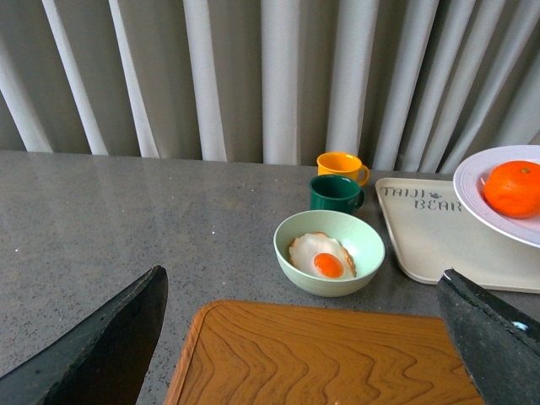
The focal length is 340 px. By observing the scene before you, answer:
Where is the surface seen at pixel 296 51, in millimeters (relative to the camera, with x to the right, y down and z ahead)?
(45, -259, 555)

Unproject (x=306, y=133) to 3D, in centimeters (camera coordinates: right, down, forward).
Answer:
(7.4, -14.7, 67.5)

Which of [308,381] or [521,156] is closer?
[308,381]

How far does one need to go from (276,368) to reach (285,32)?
0.490 metres

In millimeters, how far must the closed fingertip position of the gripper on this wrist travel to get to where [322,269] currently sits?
311

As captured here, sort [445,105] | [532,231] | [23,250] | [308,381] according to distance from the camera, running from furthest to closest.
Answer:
1. [445,105]
2. [23,250]
3. [532,231]
4. [308,381]

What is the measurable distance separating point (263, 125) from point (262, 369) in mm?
484

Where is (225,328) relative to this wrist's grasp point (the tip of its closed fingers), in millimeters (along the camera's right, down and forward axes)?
(-54, 104, 245)

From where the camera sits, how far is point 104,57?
62.8cm

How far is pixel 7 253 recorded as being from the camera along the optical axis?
1.511 ft

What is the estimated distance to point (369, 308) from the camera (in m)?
0.385

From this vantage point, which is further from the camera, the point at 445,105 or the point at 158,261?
the point at 445,105

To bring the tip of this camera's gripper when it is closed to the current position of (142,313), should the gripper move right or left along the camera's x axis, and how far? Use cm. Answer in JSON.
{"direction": "left", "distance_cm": 4.0}

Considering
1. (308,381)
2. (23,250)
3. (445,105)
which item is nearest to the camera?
(308,381)

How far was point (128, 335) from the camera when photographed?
0.077 metres

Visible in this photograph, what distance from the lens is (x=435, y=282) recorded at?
16.32 inches

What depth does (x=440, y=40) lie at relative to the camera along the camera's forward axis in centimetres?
54.1

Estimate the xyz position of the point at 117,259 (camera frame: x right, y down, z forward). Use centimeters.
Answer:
(-20.5, 7.1, 45.2)

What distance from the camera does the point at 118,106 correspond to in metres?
0.689

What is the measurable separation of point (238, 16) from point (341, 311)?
498 millimetres

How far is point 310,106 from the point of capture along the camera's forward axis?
0.641m

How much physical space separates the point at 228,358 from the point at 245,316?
51 millimetres

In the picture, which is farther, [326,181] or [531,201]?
[326,181]

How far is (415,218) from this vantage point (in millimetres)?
543

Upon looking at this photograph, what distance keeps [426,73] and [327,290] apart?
1.474 feet

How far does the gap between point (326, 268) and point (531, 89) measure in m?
0.505

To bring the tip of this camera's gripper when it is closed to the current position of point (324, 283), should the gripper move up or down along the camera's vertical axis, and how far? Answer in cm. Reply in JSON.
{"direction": "down", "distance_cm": 5.8}
